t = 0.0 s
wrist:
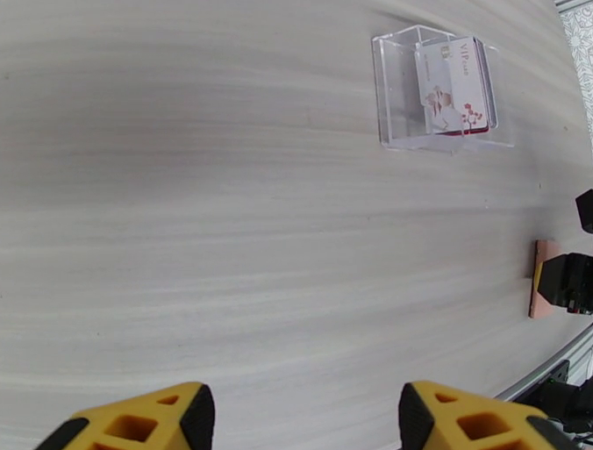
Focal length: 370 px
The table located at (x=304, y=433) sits 26.9 cm from the camera.
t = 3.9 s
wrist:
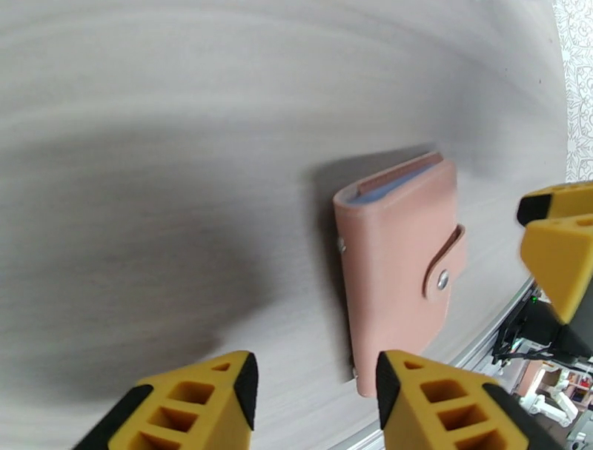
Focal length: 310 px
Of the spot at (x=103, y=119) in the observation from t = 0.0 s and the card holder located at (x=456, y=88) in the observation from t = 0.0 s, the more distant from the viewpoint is the card holder located at (x=456, y=88) in the observation from t = 0.0 s.
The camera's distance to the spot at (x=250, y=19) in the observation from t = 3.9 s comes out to 8.2 cm.
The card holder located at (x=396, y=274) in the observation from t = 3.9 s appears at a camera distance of 11.5 cm.
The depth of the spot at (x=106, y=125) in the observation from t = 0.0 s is 21.6 cm.
